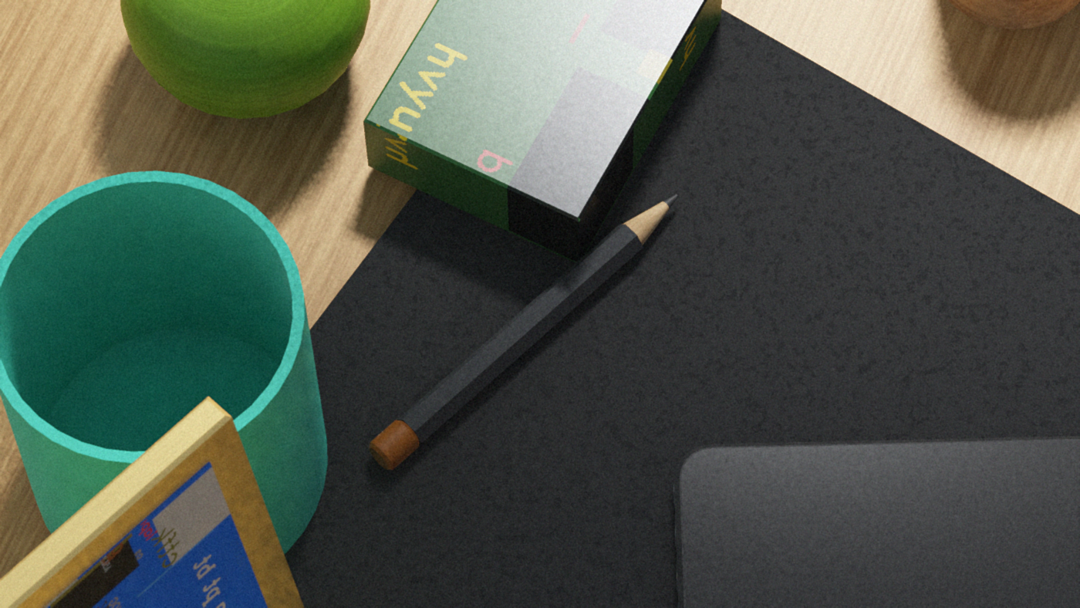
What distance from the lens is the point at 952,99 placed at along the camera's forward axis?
1.144 metres

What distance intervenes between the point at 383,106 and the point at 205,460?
25.1 cm

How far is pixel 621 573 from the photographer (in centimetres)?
108.1

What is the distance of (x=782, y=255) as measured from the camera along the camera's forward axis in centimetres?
112.1

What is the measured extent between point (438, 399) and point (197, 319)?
0.071m

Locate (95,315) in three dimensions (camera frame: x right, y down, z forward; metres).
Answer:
(-0.122, 0.003, 1.084)

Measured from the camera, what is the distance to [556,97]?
1110 millimetres

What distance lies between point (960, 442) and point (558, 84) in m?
0.150

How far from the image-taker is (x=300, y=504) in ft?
3.513

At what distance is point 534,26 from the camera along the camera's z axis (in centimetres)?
111.9

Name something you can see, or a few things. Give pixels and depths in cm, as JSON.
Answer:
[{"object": "pencil", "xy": [514, 338], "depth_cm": 110.1}]

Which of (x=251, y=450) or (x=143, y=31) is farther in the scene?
(x=143, y=31)

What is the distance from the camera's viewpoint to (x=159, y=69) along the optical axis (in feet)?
3.638

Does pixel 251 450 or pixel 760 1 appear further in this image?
pixel 760 1

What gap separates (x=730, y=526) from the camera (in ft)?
3.534

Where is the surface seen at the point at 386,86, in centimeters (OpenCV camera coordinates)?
(-4.3, -6.1, 111.2)

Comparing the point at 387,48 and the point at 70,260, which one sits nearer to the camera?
the point at 70,260

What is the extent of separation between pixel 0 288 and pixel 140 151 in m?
0.135
